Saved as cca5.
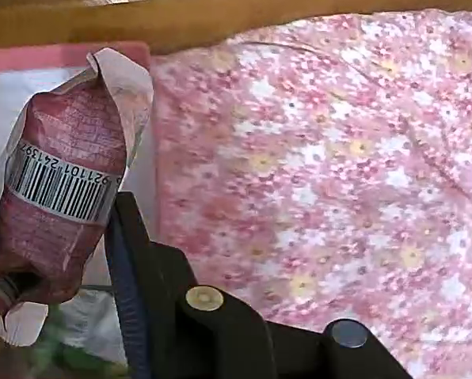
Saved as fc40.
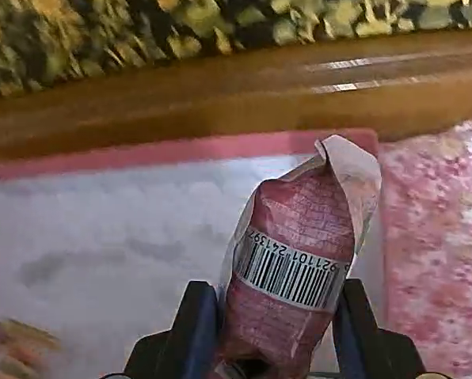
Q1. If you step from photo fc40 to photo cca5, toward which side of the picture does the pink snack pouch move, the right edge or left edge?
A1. Left edge

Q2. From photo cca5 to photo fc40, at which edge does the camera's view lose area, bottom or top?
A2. Bottom

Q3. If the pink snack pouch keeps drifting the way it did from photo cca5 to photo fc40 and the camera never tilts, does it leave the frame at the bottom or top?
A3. Bottom

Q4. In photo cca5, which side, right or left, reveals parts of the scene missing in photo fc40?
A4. Right

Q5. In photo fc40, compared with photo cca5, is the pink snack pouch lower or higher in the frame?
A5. Lower

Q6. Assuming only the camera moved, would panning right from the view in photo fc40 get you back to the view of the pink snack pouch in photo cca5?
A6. Yes

